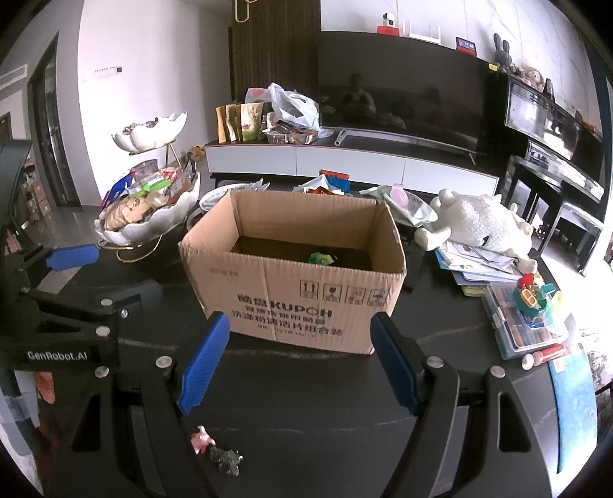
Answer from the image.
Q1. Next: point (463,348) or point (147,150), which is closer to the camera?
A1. point (463,348)

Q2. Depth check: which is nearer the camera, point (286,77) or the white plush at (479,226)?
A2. white plush at (479,226)

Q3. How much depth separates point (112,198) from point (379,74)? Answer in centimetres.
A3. 71.1

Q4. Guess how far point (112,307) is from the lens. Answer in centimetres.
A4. 9.1

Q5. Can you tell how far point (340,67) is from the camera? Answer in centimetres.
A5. 114.8

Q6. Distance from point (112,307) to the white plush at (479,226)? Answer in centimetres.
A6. 53.4

